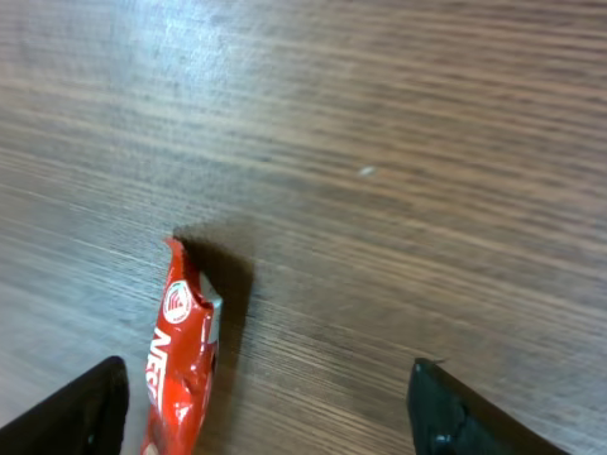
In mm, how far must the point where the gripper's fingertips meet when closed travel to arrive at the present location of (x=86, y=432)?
39

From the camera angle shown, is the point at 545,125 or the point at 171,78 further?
the point at 171,78

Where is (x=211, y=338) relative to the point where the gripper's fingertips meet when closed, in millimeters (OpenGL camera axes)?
(-22, -2, -41)

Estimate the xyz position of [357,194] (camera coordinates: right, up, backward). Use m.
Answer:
(0.016, 0.010, -0.128)

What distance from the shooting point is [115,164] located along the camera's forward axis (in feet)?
0.48

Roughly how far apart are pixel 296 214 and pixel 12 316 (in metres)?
0.15

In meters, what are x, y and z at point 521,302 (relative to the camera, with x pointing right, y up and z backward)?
(0.063, -0.022, -0.125)

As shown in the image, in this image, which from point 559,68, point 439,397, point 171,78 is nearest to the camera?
point 439,397

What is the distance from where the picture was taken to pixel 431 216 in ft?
0.41

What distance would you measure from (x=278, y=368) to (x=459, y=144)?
0.10 m

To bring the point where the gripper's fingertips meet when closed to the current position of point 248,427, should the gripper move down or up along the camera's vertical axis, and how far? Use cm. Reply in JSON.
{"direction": "down", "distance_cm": 4.6}

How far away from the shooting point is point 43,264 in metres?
0.17

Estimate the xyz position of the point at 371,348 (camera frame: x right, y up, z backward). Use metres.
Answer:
(0.022, -0.041, -0.141)

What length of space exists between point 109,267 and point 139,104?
67 mm

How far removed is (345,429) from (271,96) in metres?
0.12

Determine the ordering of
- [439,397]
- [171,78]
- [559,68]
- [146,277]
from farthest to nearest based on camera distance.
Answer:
[146,277] → [171,78] → [559,68] → [439,397]

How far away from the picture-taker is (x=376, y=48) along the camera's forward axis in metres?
0.12

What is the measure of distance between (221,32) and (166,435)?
5.47 inches

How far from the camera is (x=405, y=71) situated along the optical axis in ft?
0.38

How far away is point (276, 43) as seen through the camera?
0.12 m

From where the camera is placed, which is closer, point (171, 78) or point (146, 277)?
point (171, 78)

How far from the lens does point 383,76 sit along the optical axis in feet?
0.39

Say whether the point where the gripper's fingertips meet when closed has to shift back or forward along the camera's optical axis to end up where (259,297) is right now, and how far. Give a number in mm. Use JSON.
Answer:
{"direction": "forward", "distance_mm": 52}

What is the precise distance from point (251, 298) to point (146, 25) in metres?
0.10

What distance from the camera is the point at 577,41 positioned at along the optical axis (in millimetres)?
106

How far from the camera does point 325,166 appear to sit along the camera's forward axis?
128mm

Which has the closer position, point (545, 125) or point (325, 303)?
point (545, 125)
